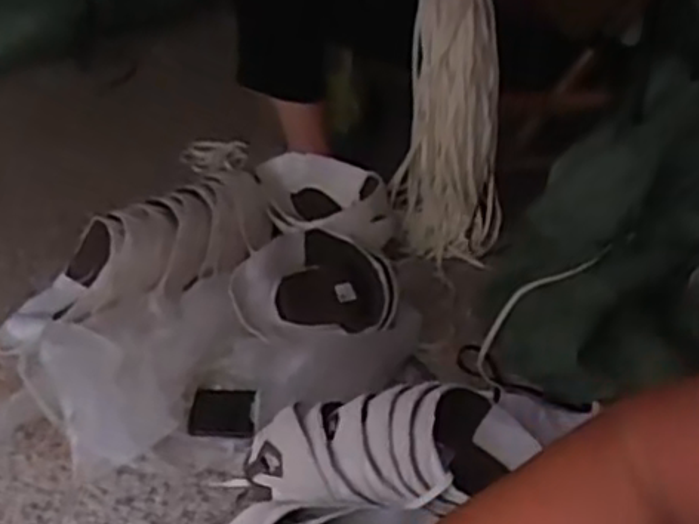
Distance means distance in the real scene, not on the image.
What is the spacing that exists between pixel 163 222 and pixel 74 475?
1.148 ft

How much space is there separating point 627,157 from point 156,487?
744 mm

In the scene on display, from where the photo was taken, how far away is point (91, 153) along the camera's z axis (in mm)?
1505

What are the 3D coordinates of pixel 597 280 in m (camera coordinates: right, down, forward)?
(0.338, 0.025, 1.153)

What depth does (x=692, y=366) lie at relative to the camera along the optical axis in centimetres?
106.9

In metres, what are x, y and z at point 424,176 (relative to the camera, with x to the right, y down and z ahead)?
(0.116, -0.130, 1.318)

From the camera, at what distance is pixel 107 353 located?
3.265ft

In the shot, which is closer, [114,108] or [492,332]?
[492,332]

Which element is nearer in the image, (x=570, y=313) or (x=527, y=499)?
(x=527, y=499)

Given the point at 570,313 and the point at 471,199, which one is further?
the point at 471,199

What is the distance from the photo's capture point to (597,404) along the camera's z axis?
41.59 inches

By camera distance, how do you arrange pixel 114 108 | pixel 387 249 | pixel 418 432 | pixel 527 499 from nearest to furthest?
pixel 527 499 → pixel 418 432 → pixel 387 249 → pixel 114 108

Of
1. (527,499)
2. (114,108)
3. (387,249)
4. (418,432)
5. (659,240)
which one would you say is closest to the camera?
(527,499)

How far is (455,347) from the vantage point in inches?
46.78

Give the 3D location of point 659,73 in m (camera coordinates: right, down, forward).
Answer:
(0.440, -0.268, 1.188)

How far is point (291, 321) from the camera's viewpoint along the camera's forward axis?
1.135m

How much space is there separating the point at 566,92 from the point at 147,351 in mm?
674

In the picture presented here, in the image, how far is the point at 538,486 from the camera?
1.147 feet

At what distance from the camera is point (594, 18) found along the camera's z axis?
111.5 cm

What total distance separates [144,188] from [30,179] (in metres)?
0.182

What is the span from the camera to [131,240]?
3.898 feet

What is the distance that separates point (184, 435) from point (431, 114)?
1.834 ft

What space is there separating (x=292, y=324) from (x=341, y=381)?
4.25 inches
